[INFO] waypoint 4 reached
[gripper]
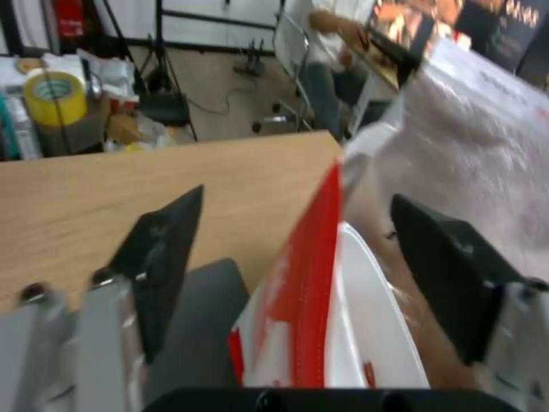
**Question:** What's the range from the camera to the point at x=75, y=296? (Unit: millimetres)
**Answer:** Somewhere near 362 mm.

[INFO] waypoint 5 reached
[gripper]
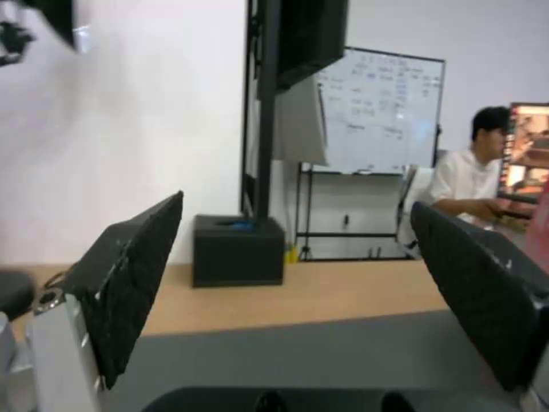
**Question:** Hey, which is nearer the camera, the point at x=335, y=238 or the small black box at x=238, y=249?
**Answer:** The small black box at x=238, y=249 is nearer the lens.

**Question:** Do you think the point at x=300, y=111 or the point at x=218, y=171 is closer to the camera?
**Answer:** The nearer one is the point at x=218, y=171.

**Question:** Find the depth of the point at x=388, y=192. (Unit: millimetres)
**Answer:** The depth is 3164 mm.

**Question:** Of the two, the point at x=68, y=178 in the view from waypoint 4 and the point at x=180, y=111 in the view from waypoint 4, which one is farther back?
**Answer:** The farther one is the point at x=180, y=111 in the view from waypoint 4.

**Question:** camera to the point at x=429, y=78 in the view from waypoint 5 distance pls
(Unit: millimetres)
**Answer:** About 2941 mm from the camera.

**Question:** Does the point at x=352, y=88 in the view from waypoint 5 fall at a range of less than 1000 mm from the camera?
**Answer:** no

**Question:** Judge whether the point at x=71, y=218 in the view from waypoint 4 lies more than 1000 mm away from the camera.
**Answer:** no

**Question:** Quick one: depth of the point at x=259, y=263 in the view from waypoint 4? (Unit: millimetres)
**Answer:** It's 493 mm away.

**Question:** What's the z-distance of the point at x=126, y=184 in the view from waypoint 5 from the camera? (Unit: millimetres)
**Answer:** Approximately 644 mm.

